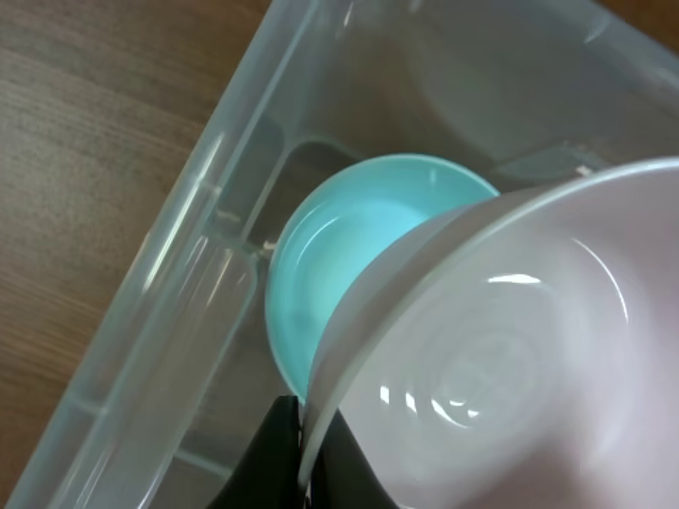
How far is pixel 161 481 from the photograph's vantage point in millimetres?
217

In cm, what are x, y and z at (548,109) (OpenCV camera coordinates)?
(12.1, -8.5, 27.5)

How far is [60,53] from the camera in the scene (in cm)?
21.4

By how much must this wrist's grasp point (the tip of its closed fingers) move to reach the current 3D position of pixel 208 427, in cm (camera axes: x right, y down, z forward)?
(-5.8, 5.2, 12.8)

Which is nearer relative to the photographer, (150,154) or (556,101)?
(150,154)

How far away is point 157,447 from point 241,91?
18.3cm

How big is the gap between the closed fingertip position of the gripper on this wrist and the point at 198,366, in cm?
14.4

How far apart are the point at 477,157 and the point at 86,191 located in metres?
0.207

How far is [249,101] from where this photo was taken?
0.235 metres

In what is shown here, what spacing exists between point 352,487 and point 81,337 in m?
0.197

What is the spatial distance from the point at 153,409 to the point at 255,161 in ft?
0.436

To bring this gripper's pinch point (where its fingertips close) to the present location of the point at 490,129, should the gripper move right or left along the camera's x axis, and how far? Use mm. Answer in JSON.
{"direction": "right", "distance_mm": 92}

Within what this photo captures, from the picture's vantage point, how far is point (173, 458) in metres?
0.219

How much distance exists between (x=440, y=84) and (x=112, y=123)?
0.176m

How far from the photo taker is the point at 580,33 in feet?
0.928

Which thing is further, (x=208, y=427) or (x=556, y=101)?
(x=556, y=101)

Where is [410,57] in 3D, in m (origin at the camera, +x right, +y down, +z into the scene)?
(0.039, -0.109, 0.257)

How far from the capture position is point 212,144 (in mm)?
230

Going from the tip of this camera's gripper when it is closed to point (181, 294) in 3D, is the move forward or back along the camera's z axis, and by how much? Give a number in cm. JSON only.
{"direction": "forward", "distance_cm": 12.8}

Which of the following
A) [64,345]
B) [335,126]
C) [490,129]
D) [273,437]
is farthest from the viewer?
[490,129]

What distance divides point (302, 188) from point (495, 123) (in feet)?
0.390

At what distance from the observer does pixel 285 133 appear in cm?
23.8

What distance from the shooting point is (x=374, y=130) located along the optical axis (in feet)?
0.819

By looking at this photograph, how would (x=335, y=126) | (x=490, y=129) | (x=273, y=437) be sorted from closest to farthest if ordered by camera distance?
(x=273, y=437), (x=335, y=126), (x=490, y=129)

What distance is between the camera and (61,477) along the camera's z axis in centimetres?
20.6

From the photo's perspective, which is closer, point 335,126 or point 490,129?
point 335,126

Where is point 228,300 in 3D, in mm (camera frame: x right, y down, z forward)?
(-56, 23, 228)
